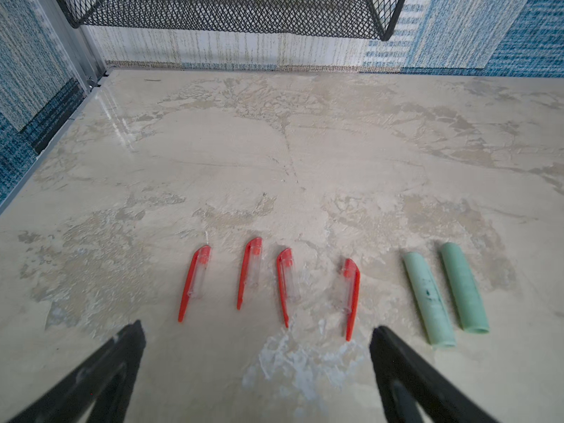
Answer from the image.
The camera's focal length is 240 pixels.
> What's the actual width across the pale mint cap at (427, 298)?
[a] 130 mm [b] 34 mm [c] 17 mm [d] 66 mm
[c] 17 mm
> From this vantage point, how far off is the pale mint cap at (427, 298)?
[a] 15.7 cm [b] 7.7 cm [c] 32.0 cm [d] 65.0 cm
[a] 15.7 cm
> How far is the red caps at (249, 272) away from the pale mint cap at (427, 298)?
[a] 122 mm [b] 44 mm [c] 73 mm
[a] 122 mm
